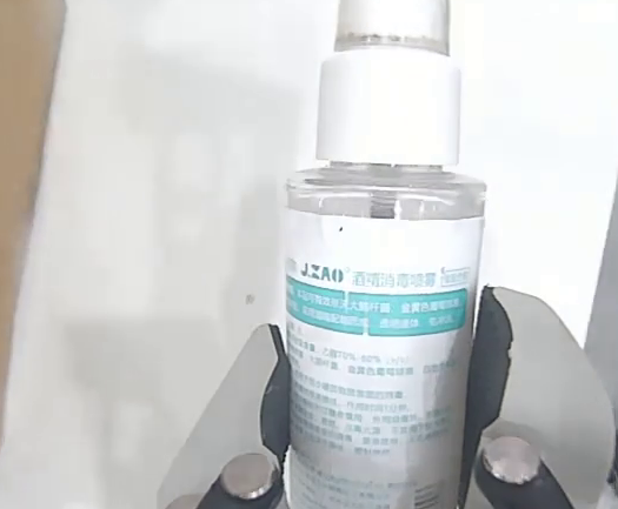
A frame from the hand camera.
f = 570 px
depth of the surface at (173,27)
Round it.
0.30 metres
camera to the surface at (118,463) distance pls
Round it.
0.28 metres
How much is the distance from the surface at (33,121) to the surface at (173,27)? Round it.
0.08 metres
How far is the surface at (410,274) from where the picture was taken? Round it.
0.10 metres
What's nearer the camera in this picture, the surface at (33,121) or the surface at (546,327)?
The surface at (546,327)
Is the surface at (27,80) less than 0.1 metres out from the lens?
No
Could you estimate how far the surface at (72,297) is from the camera? Round it.
0.29 metres
how far is the surface at (410,274) from the surface at (118,463) in real life
Round it.
0.23 metres
